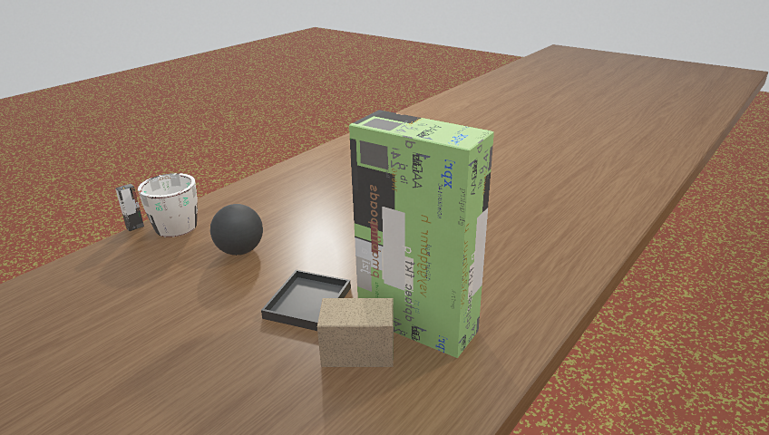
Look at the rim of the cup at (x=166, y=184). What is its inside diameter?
0.057 metres
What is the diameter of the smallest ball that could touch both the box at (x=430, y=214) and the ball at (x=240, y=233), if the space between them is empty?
0.155 metres
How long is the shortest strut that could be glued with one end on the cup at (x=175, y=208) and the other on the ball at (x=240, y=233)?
0.050 metres
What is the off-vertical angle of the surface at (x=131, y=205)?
0 degrees
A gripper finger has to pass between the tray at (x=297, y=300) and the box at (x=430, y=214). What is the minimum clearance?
0.026 metres
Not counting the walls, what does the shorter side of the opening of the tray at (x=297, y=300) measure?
0.057 metres
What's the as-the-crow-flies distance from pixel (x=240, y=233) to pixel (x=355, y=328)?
0.208 metres
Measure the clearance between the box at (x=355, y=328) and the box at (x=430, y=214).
0.006 metres
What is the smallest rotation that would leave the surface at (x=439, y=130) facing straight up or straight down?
0 degrees
